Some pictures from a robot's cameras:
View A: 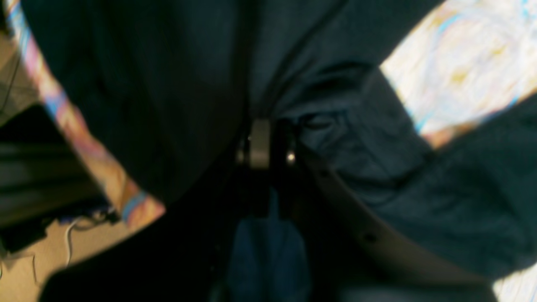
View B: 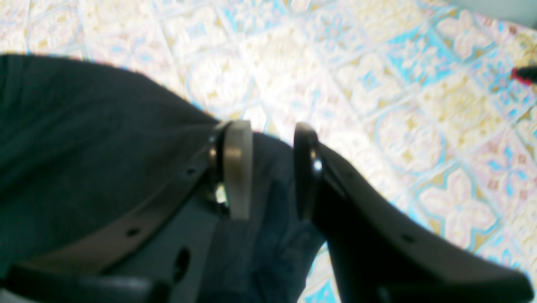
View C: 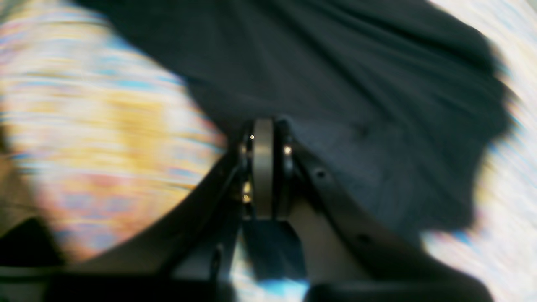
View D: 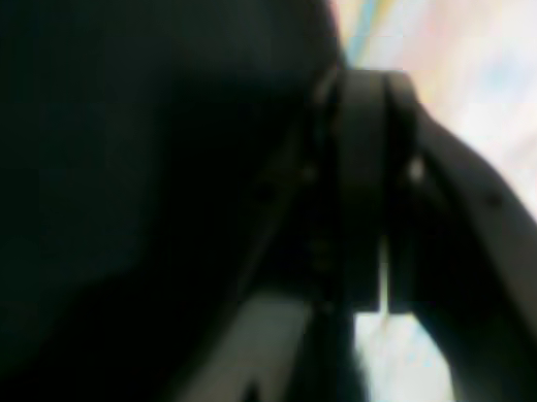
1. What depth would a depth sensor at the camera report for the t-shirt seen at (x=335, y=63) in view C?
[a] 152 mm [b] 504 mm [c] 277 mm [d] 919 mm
[c] 277 mm
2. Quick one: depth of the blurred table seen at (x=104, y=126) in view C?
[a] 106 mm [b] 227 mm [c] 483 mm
[b] 227 mm
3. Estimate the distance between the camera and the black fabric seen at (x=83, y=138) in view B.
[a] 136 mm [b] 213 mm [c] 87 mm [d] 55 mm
[b] 213 mm
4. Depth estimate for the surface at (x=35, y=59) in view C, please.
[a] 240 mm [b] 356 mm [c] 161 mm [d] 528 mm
[a] 240 mm
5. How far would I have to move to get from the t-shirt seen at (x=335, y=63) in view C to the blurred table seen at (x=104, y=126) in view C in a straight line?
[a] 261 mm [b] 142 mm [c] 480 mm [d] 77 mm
[a] 261 mm
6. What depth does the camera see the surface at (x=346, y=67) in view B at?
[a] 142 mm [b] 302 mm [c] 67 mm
[b] 302 mm
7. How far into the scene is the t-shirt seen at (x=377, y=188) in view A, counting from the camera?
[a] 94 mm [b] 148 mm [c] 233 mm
[b] 148 mm
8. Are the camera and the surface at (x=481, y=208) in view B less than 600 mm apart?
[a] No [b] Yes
[b] Yes
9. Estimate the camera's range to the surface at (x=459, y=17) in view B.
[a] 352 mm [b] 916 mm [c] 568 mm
[a] 352 mm
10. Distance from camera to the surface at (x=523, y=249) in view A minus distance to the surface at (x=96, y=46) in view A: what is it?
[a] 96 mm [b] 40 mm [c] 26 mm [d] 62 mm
[c] 26 mm
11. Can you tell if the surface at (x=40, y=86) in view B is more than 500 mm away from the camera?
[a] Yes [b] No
[b] No
